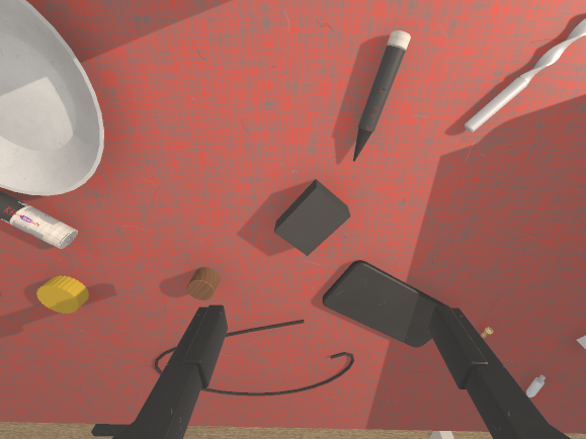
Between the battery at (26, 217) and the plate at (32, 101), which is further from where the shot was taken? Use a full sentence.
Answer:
Given the plate at (32, 101) and the battery at (26, 217), the farther one from the lens is the battery.
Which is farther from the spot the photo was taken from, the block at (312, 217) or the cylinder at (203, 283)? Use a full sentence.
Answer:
Between the block at (312, 217) and the cylinder at (203, 283), the one lying at greater depth is the cylinder.
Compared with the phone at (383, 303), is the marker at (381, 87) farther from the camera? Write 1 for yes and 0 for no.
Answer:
0
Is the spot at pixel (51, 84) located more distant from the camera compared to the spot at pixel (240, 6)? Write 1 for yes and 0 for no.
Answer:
1
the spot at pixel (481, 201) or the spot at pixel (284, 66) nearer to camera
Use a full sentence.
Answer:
Looking at the spot at pixel (481, 201) and the spot at pixel (284, 66), the camera sits closer to the spot at pixel (284, 66).
